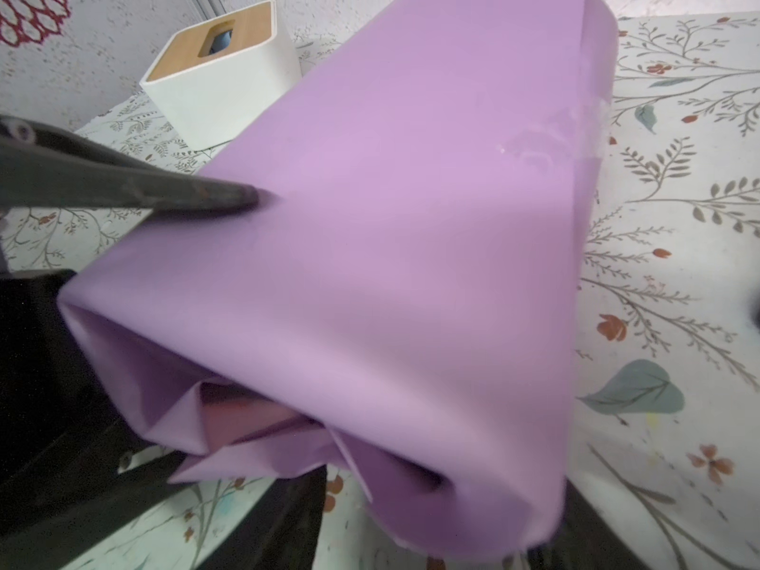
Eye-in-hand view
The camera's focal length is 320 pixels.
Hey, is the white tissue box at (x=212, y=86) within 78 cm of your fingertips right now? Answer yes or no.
yes

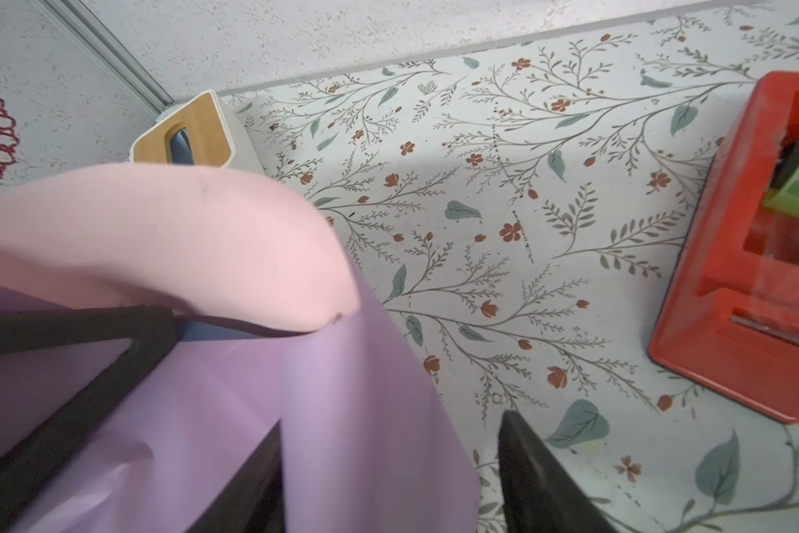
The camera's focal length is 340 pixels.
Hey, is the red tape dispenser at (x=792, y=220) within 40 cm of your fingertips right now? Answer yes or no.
yes

